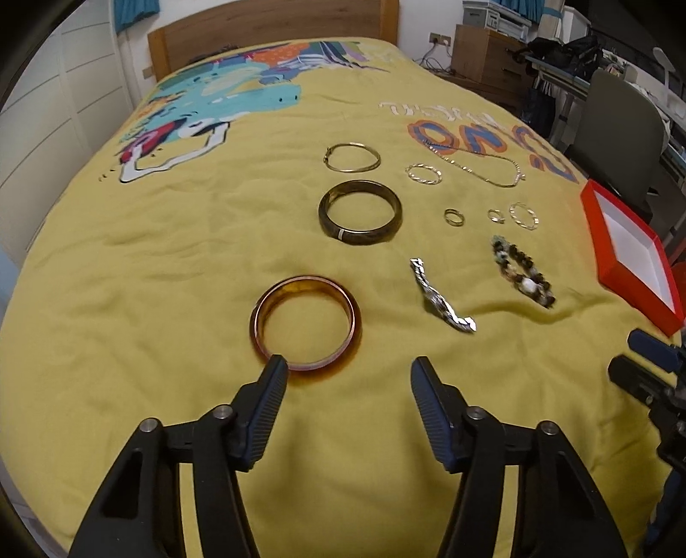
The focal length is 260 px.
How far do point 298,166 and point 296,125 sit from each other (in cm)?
13.5

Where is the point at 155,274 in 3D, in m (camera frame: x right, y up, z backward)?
(-0.181, 0.017, -0.200)

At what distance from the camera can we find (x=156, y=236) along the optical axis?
22.4 centimetres

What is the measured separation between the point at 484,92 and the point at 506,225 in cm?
167.4

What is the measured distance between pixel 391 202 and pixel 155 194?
30.4 centimetres

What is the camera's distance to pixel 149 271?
0.202 metres

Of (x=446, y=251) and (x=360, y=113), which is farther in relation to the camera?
(x=360, y=113)

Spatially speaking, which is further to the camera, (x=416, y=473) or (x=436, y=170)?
(x=436, y=170)

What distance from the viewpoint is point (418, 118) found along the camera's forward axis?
37.5 centimetres

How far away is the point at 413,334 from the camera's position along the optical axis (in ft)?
0.558

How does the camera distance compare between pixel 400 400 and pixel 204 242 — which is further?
pixel 204 242

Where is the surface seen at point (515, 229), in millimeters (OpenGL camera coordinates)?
(175, 66, -232)

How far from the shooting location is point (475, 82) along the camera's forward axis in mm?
1110

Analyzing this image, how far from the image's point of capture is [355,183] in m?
0.244

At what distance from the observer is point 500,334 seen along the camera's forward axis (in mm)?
168

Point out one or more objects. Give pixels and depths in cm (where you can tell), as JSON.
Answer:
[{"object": "dark brown bangle", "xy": [360, 213]}, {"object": "crumpled silver chain bracelet", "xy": [442, 303]}, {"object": "gold necklace", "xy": [480, 165]}, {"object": "amber bangle", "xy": [305, 329]}, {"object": "yellow bedspread", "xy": [172, 266], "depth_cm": 20.4}, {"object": "thin gold hoop bracelet", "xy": [352, 157]}]

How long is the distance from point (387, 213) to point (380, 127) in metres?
0.209

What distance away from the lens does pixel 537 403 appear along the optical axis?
5.36 inches
